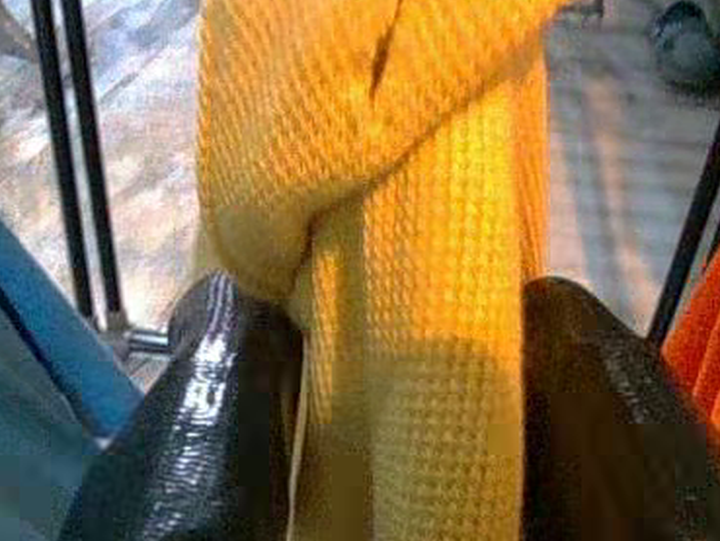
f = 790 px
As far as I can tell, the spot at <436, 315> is 6.6 cm from the camera.
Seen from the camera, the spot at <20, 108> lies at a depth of 110.8 cm.
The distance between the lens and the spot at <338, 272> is 7.1 cm.
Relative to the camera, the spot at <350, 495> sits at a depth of 7.8 cm.
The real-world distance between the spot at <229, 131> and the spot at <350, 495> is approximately 3.7 cm.
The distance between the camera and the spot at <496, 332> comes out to 6.7 cm.
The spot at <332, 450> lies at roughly 7.7 cm from the camera.
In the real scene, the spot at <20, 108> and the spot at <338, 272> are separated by 116.6 cm, point to point.
